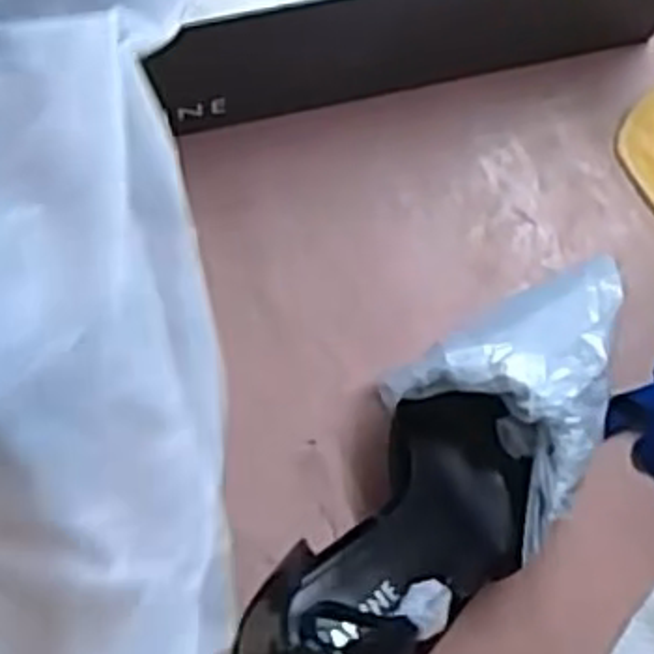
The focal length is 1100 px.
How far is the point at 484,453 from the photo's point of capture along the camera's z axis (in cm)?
46.8

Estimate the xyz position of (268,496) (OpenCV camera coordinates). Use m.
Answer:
(-0.026, 0.072, 0.470)

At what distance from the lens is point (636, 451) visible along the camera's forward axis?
0.487 meters

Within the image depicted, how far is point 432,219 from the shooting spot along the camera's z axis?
0.507m

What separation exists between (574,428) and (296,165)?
0.568 ft

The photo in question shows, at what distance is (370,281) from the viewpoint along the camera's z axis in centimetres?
49.9

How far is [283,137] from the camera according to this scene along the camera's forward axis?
20.16 inches

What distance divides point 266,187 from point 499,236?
0.108m

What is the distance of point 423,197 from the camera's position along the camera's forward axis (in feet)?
1.665

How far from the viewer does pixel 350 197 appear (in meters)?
0.506

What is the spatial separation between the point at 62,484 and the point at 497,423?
0.850ft

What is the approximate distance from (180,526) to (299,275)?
260mm

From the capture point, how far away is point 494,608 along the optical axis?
463mm

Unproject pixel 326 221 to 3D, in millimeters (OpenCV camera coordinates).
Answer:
(-1, -49, 503)

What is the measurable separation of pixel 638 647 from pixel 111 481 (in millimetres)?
293

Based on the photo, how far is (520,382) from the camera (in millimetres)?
433

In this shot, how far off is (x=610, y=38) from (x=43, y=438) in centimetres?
38.8

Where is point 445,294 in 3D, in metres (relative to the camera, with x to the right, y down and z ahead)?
(0.052, -0.015, 0.500)
